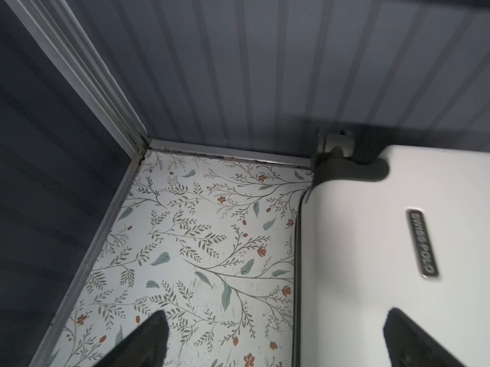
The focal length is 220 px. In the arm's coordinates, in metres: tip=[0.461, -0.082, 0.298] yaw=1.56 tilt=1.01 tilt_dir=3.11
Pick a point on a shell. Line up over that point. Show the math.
Shell: at (438, 271)
Going straight down, the gripper lands at: (270, 334)
Offset right in the image ≈ 0.131 m
Offset up in the image ≈ 0.035 m
Image right, in the arm's axes = (cos(yaw), sin(yaw)) = (cos(1.56), sin(1.56)) = (0.011, 1.000)
Image up, in the arm's axes = (-sin(yaw), cos(yaw)) = (-1.000, 0.011)
Move = offset right * image right + offset up * image up = 0.131 * (0.011, 1.000) + 0.035 * (-1.000, 0.011) = (-0.034, 0.131) m
Target = tip + move = (0.461, -0.082) + (-0.034, 0.131) = (0.427, 0.049) m
Distance to move = sqrt((-0.034)^2 + 0.131^2) = 0.135 m
Lined up already (within 0.02 m)? 0.135 >= 0.02, so no
